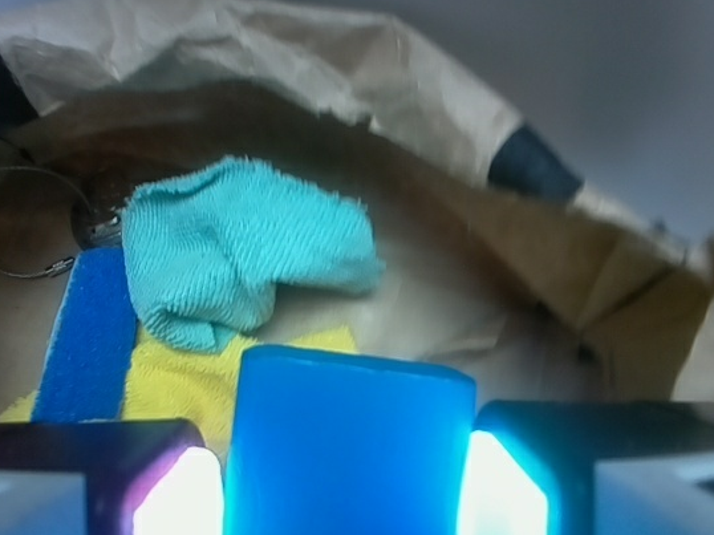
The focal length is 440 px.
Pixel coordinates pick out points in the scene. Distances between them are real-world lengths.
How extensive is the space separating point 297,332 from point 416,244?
6.6 cm

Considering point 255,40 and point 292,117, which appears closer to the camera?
point 255,40

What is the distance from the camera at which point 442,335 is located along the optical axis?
0.648 ft

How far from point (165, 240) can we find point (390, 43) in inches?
4.16

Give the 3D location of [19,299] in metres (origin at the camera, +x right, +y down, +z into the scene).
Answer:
(-0.152, 0.014, 0.180)

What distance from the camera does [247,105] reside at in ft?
0.54

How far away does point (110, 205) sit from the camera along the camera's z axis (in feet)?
0.62

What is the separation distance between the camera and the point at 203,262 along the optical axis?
0.490ft

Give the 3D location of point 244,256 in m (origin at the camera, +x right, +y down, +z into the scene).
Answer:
(-0.036, -0.004, 0.141)

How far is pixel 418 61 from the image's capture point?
11.3cm

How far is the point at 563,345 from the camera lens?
19.5 cm

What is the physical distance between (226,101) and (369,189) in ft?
0.22

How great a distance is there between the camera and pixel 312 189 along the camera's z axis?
0.15 metres

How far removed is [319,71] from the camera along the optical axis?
0.12 meters

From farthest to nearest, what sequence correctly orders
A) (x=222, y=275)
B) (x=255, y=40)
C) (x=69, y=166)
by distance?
(x=69, y=166), (x=222, y=275), (x=255, y=40)

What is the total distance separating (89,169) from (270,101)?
0.10 meters

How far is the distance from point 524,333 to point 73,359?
0.18 meters

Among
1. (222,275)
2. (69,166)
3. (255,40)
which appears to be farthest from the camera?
(69,166)

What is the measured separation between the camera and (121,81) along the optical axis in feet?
0.37

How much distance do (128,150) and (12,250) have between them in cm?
7.1

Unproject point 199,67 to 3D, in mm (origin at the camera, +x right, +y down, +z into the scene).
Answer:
(-42, -54, 115)

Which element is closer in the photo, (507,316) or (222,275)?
(222,275)
